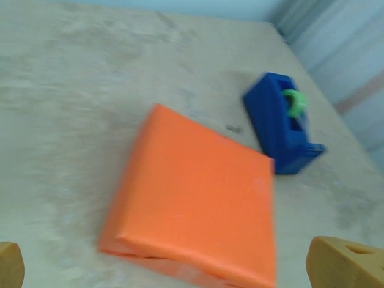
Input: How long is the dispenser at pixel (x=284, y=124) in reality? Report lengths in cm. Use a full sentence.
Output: In real life, the dispenser at pixel (x=284, y=124) is about 15.7 cm long.
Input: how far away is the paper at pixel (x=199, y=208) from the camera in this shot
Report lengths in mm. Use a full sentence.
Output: Relative to the camera, the paper at pixel (x=199, y=208) sits at a depth of 260 mm.
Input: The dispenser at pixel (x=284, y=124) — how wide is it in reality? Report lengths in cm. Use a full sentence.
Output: The dispenser at pixel (x=284, y=124) is approximately 8.2 cm in width.
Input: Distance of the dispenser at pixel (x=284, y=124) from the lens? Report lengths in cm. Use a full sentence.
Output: The dispenser at pixel (x=284, y=124) lies at roughly 41.8 cm from the camera.
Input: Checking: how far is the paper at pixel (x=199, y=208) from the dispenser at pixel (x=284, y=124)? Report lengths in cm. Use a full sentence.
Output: In the real scene, the paper at pixel (x=199, y=208) and the dispenser at pixel (x=284, y=124) are separated by 23.3 cm, point to point.
